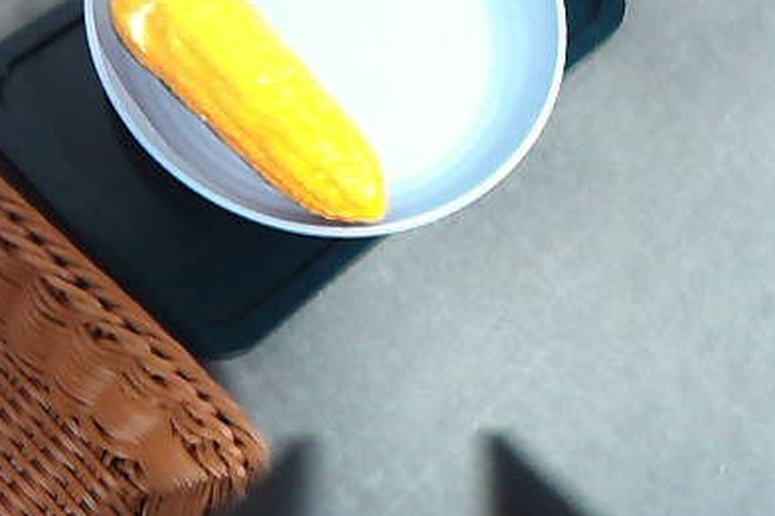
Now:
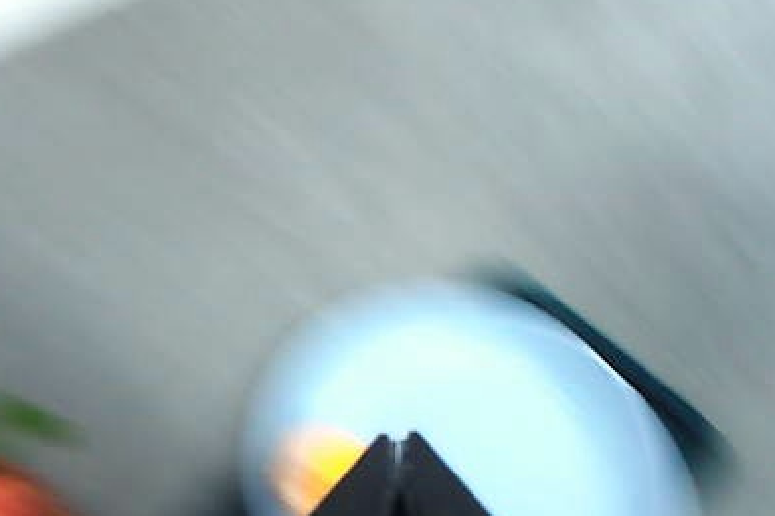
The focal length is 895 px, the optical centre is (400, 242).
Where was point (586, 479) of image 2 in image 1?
[479, 35]
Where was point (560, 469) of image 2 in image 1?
[452, 23]
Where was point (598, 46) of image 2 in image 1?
out of view
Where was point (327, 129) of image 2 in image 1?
out of view
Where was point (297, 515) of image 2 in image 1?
[144, 51]
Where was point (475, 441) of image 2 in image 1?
out of view
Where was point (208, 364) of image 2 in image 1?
out of view
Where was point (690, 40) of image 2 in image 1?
out of view
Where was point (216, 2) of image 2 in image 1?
out of view
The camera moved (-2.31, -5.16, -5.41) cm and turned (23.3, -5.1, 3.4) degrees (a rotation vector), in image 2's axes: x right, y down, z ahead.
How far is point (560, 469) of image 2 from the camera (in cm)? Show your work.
In image 1: (452, 23)
Lens distortion: small
Corrected for the turn = (452, 23) rotated by (-23.3, 5.1, -3.4) degrees = (530, 387)
Parallax in y = 387 - 469 = -82 px
Pixels from centre = 387 - 242 = 145 px
Depth = (focal length × move down - pixels from centre × move ahead) / parallax = (895 × (-5.16) - 145 × (-5.41)) / (-82) = (-4618.2 - (-784.45)) / (-82) = -3833.75 / (-82) = 46.8 cm
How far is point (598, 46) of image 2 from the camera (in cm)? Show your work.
In image 1: out of view, so can't triangulate
Depth by eye ≈ 71.8 cm
